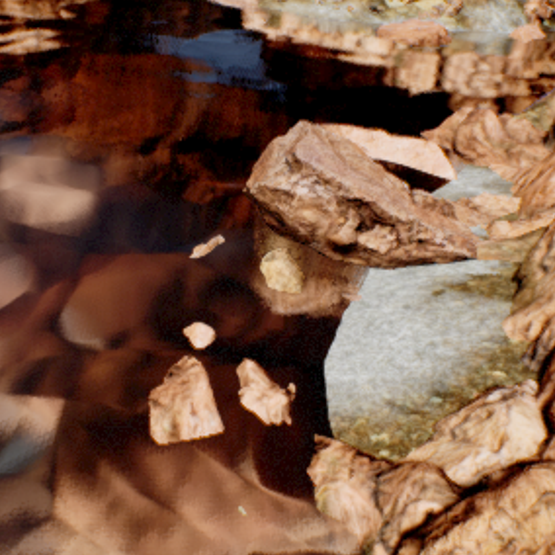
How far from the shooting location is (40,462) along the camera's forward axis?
28.4 ft

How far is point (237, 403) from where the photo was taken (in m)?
10.1

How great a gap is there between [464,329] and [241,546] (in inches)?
230

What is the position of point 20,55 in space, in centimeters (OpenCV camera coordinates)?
(-1010, -870, 2370)

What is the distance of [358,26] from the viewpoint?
3657 cm

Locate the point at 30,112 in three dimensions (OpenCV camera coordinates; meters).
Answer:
(-7.80, -5.21, 19.11)

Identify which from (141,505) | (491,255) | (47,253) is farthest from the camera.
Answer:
(491,255)

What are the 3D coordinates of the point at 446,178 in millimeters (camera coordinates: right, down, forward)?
(5065, -3012, 19075)

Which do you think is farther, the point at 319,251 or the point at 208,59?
the point at 208,59

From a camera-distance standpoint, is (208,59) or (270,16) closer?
(208,59)

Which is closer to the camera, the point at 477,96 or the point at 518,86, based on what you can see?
the point at 477,96

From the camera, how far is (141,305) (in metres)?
11.9

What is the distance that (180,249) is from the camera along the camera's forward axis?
13.7m

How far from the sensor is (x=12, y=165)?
52.2 feet

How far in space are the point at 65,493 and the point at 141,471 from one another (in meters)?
1.04

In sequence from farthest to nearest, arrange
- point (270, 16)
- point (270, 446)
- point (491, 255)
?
point (270, 16) → point (491, 255) → point (270, 446)

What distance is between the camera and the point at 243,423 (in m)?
9.78

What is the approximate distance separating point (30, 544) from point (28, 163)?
11115mm

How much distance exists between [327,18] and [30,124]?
79.7ft

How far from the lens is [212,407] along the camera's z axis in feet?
31.5

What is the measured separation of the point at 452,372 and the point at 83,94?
53.0 ft

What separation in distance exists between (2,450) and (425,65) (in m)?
27.8

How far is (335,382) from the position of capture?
10816mm
